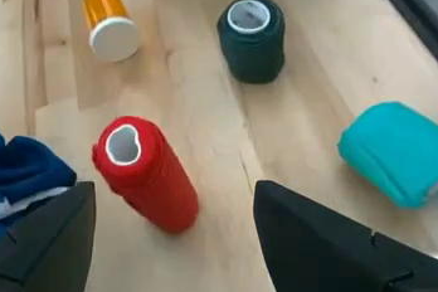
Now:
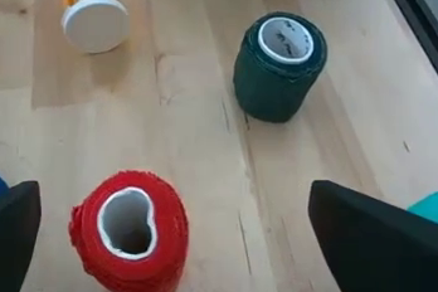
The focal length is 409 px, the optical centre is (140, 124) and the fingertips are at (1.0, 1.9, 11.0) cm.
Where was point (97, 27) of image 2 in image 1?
[114, 41]
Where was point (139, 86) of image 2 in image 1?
[155, 78]
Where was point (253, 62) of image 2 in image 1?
[229, 39]
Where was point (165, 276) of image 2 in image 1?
[152, 173]
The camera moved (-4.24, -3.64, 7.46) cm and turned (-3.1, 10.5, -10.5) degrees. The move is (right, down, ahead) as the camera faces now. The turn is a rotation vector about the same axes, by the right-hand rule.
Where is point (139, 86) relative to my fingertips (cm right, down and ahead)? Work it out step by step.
In image 1: (155, 78)
Lens distortion: small
With the camera's turn undone = (155, 78) rotated by (3.1, -10.5, 10.5) degrees = (90, 52)
Shift in x = 90 − 139 = -49 px
Pixels from centre = 90 − 140 = -50 px
Depth = (focal length × move right − pixels from centre × move ahead) / shift = (409 × (-4.24) − (-50) × 7.46) / (-49) = (-1734.16 − (-373)) / (-49) = -1361.16 / (-49) = 27.8 cm
Right of the camera = (x − centre x) × depth / focal length = (139 − 140) × 27.8 / 409 = -0.1 cm
Down from the camera = (y − centre y) × depth / focal length = (86 − 124) × 27.8 / 409 = -2.6 cm
Offset = (right, down, depth) − fingertips = (-0.1, -2.6, 27.8) − (1.0, 1.9, 11.0) = (-1.1, -4.5, 16.8) cm
Is that point where the fingertips would close? no
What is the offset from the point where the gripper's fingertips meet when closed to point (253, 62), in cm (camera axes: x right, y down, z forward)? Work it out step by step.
In image 1: (229, 39)
Lens distortion: small
With the camera's turn undone = (229, 39) rotated by (3.1, -10.5, 10.5) degrees = (169, 29)
Shift in x = 169 − 253 = -84 px
Pixels from centre = 169 − 140 = 29 px
Depth = (focal length × move right − pixels from centre × move ahead) / shift = (409 × (-4.24) − 29 × 7.46) / (-84) = (-1734.16 − 216.34) / (-84) = -1950.5 / (-84) = 23.2 cm
Right of the camera = (x − centre x) × depth / focal length = (253 − 140) × 23.2 / 409 = 6.4 cm
Down from the camera = (y − centre y) × depth / focal length = (62 − 124) × 23.2 / 409 = -3.5 cm
Offset = (right, down, depth) − fingertips = (6.4, -3.5, 23.2) − (1.0, 1.9, 11.0) = (5.4, -5.4, 12.2) cm
Is that point where the fingertips would close? no
